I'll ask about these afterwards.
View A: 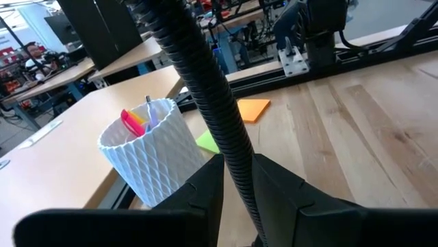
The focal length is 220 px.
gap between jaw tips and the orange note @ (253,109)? 14.1 inches
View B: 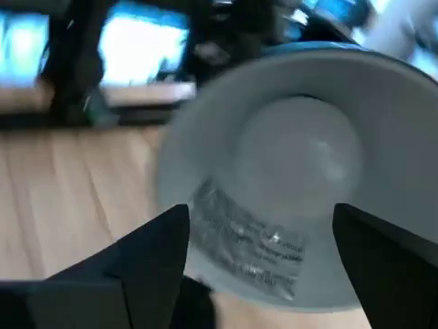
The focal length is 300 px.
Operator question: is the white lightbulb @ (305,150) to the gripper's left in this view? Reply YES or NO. NO
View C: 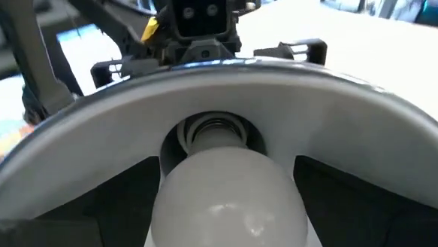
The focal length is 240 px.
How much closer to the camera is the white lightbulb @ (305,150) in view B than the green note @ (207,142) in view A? 9.4 inches
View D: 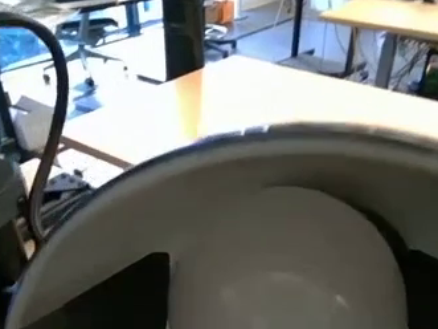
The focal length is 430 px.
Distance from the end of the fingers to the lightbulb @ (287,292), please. 0.8 inches
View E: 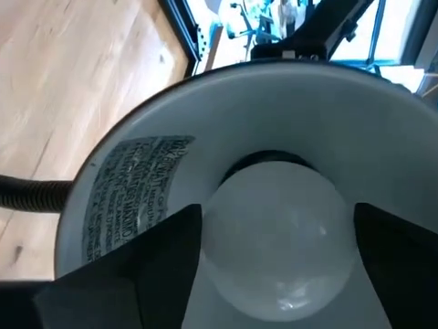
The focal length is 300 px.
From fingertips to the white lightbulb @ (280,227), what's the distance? 0.2 inches
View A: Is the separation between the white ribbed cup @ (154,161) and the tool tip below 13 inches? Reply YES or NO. YES
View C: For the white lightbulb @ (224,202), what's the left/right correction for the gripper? 0.2 inches left
